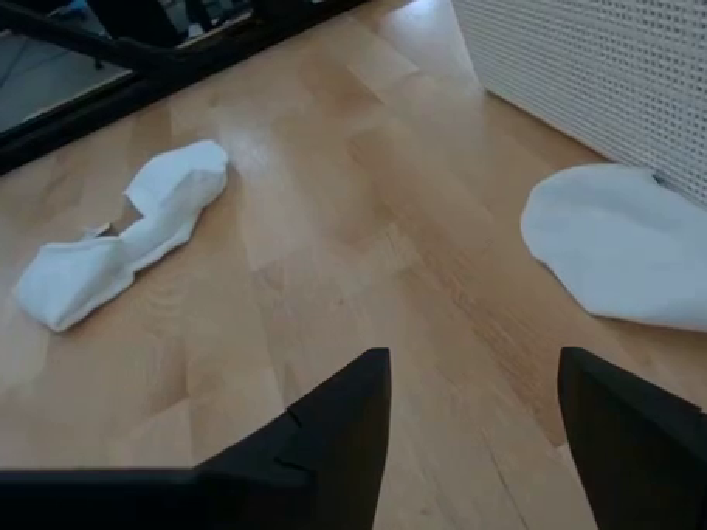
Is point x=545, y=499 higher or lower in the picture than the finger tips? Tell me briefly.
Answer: Point x=545, y=499 is lower in the picture.
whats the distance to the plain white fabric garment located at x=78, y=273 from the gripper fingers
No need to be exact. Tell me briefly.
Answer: 304mm, roughly.
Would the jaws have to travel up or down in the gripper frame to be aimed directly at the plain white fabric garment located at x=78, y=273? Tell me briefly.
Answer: Go down.
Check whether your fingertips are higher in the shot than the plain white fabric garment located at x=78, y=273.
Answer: No.
